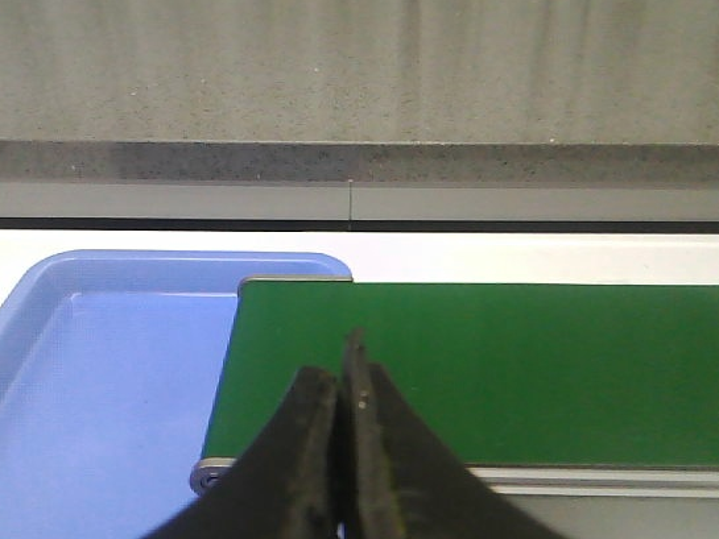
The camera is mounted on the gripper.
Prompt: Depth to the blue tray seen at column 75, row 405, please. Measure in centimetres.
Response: Approx. 43.6 centimetres

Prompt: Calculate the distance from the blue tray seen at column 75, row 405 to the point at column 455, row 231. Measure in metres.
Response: Approx. 0.366 metres

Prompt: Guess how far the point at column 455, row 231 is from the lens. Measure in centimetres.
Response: Approx. 62.7 centimetres

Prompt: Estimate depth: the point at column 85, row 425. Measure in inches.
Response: Approx. 16.6 inches

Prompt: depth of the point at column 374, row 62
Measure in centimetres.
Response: Approx. 74.5 centimetres

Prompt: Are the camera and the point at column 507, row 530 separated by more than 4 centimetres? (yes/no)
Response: Yes

